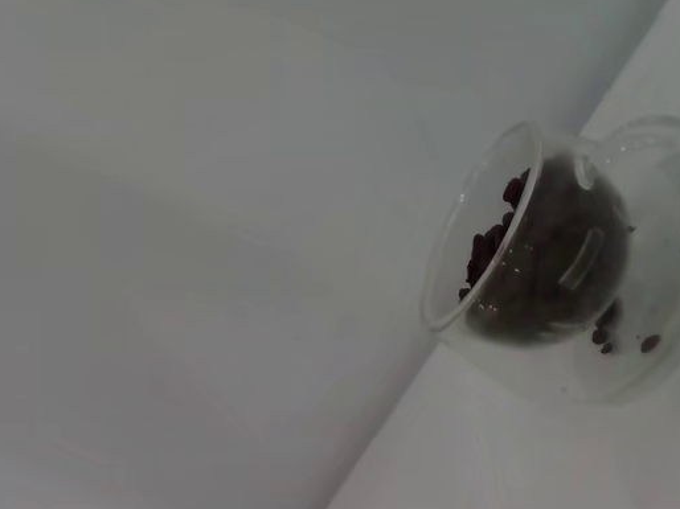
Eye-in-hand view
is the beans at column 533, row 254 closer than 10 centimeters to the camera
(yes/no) No.
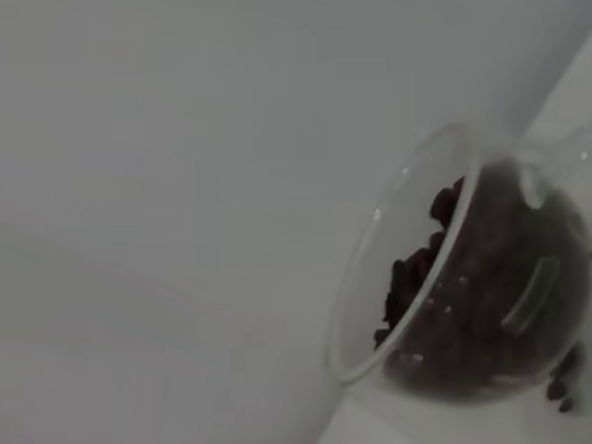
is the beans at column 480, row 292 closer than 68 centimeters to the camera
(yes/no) Yes.
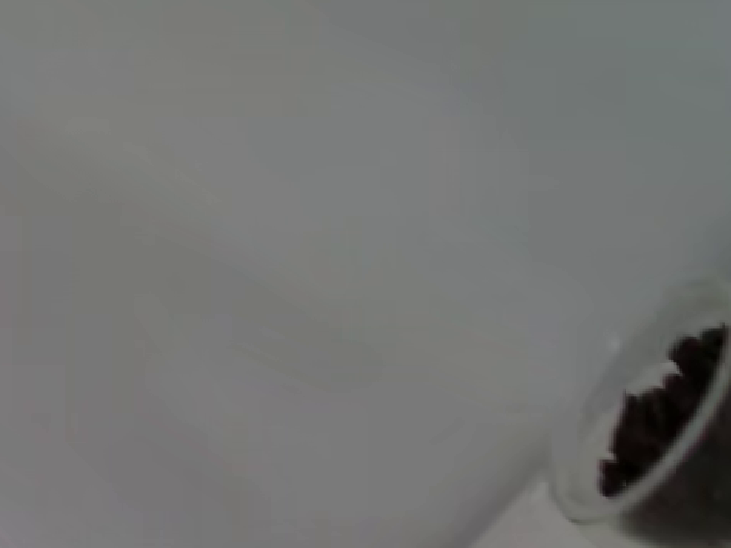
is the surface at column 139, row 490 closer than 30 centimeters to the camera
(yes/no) No.
